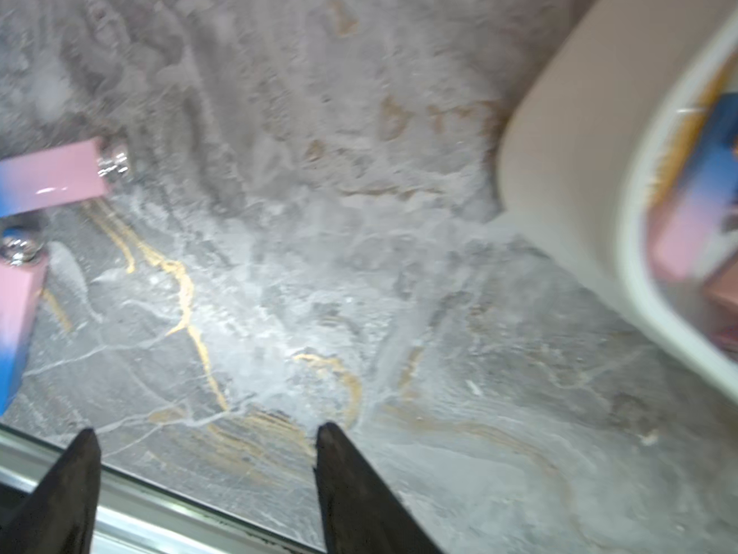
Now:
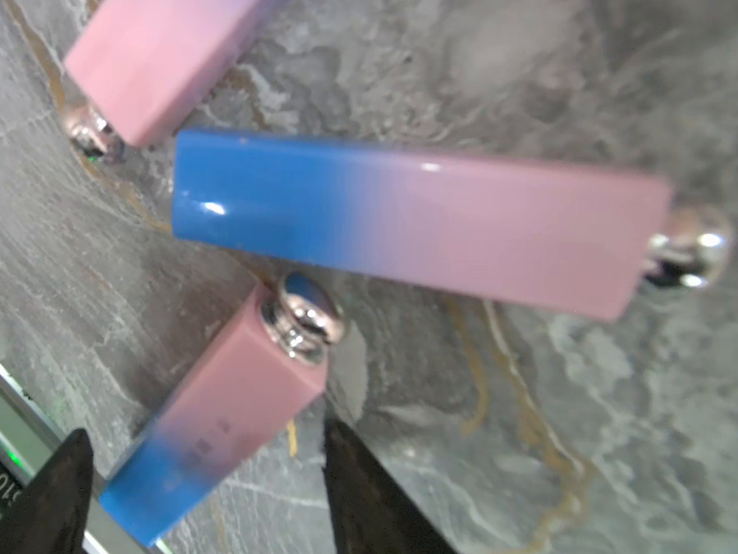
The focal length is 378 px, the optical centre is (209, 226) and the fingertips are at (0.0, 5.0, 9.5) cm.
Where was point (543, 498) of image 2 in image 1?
[174, 289]
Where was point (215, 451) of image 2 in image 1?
[2, 330]
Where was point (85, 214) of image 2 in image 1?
out of view
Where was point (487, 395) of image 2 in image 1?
[128, 251]
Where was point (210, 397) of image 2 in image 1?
out of view
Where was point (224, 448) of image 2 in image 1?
[5, 326]
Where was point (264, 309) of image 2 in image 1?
out of view
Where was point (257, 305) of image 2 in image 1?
out of view
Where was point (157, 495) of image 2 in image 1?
out of view
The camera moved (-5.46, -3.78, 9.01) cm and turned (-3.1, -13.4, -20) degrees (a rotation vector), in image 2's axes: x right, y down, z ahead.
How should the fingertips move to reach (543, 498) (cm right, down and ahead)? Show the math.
In image 1: (174, 289)
Lens distortion: small
Without the rotation = (174, 289) rotated by (3.1, 13.4, 20) degrees = (245, 268)
Shift in x = 245 - 543 = -298 px
Pixels from centre = 245 - 209 = 36 px
Depth = (focal length * move right - pixels from centre * move ahead) / shift = (378 * (-5.46) - 36 * 9.01) / (-298) = (-2063.88 - 324.36) / (-298) = -2388.24 / (-298) = 8.0 cm
Right of the camera ~ 7.1 cm
Down from the camera ~ 5.4 cm
From the fingertips = (right, down, depth) - fingertips = (7.1, 5.4, 8.0) - (0.0, 5.0, 9.5) = (7.1, 0.4, -1.5) cm
Would closing now pinch that exact spot? no
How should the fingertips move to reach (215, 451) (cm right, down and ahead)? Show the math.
In image 1: (2, 330)
Lens distortion: small
Without the rotation = (2, 330) rotated by (3.1, 13.4, 20) degrees = (89, 245)
Shift in y = 245 - 451 = -206 px
Pixels from centre = 245 - 226 = 19 px
Depth = (focal length * move down - pixels from centre * move ahead) / shift = (378 * (-3.78) - 19 * 9.01) / (-206) = (-1428.84 - 171.19) / (-206) = -1600.03 / (-206) = 7.8 cm
Right of the camera ~ 0.1 cm
Down from the camera ~ 4.3 cm
From the fingertips = (right, down, depth) - fingertips = (0.1, 4.3, 7.8) - (0.0, 5.0, 9.5) = (0.1, -0.7, -1.7) cm
Would closing now pinch that exact spot? maybe
